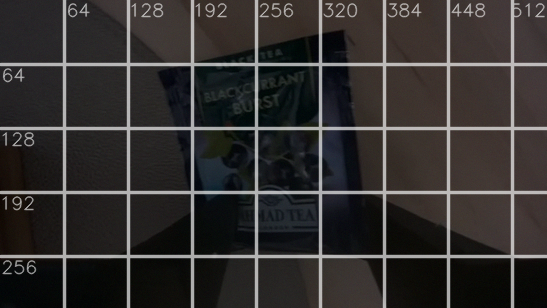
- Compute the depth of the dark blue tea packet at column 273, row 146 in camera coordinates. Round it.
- Looks like 3 inches.
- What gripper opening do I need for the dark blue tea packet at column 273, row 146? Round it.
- It measures about 2 inches.
